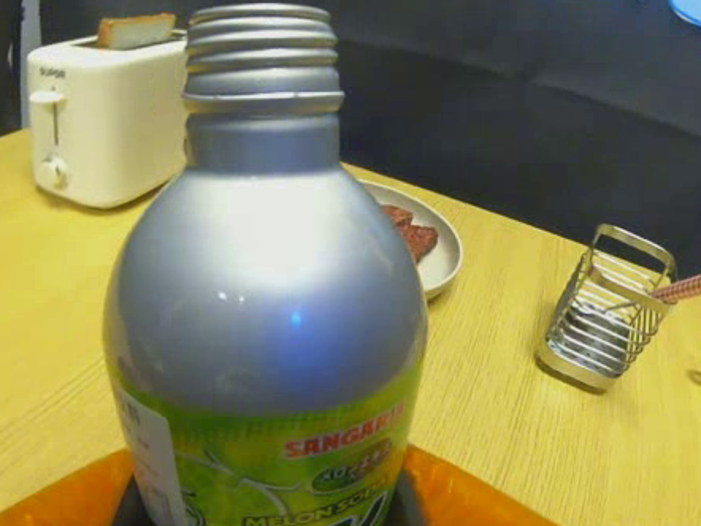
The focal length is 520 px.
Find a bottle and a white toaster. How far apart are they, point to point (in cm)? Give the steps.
Bottle: at (265, 322), depth ≈ 7.6 cm
White toaster: at (105, 116), depth ≈ 41.9 cm
Difference in the image plane ≈ 20.3 cm
Depth difference = 41.9 - 7.6 = 34.3 cm
Distance = √(difference in the image plane² + depth difference²) = √(20.3² + 34.3²) = 39.9 cm
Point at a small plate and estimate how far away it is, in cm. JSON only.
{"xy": [446, 251], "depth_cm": 41.6}
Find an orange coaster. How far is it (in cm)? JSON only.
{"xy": [57, 520], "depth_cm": 9.4}
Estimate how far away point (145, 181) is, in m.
0.495
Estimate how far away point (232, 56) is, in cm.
8.0
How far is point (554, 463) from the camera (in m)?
0.250
